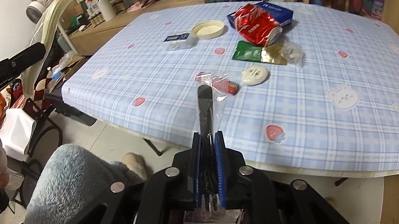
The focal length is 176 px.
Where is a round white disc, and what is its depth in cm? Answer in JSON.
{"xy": [254, 75], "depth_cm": 29.8}
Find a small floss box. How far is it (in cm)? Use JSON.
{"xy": [178, 40], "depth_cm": 42.1}
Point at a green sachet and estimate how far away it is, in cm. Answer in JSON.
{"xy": [248, 52], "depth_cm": 34.2}
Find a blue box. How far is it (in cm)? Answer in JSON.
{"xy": [275, 11], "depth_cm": 40.8}
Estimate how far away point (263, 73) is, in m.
0.297
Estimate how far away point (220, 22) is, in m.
0.469
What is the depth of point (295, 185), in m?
0.066
